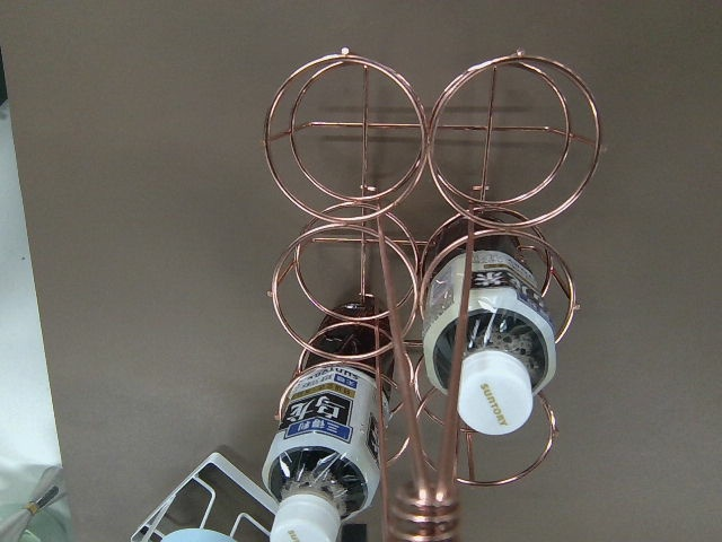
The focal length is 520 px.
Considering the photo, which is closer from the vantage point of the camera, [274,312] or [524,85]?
[524,85]

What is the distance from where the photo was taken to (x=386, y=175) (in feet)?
1.304

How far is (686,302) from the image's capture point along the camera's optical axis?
0.405m

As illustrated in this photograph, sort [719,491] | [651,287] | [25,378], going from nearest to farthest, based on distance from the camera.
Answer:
[651,287], [719,491], [25,378]

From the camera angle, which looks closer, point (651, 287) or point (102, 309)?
point (651, 287)

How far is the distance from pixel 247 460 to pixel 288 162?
271 mm

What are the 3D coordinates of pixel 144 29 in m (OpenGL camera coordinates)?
(-0.158, 0.179, -0.383)

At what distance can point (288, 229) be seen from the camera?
0.416 meters

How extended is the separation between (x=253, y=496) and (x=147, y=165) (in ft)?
1.001

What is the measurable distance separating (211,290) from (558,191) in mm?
285

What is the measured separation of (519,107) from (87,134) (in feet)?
1.078

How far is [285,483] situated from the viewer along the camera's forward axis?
27.3cm

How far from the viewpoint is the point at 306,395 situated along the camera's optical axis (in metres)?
0.311

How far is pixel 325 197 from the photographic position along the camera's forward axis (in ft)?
1.331

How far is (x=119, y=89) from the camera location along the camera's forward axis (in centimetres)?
39.7

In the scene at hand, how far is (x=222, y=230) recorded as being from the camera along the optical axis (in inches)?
16.57

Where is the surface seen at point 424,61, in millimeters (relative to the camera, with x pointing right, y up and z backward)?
(45, 151, -373)

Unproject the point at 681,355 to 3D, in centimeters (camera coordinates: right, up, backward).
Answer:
(25.5, -6.5, -41.7)

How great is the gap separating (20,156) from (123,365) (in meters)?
0.191

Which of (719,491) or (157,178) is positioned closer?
(157,178)

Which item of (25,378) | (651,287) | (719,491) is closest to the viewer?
(651,287)

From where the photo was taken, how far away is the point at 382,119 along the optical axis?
0.387 metres

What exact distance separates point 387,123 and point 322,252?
0.111m
